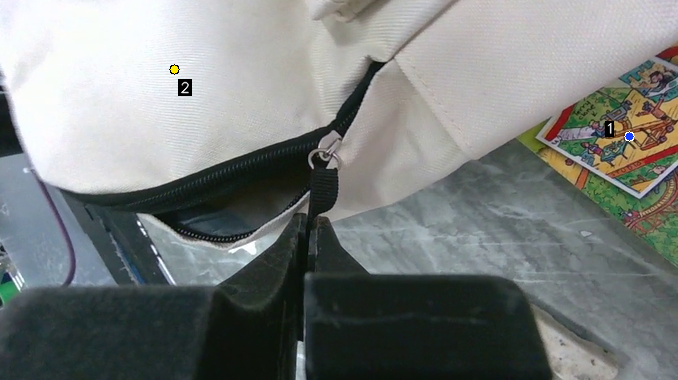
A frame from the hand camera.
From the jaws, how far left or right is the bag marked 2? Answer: 59 millimeters left, approximately.
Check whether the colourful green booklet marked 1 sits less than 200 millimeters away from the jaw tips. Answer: Yes.
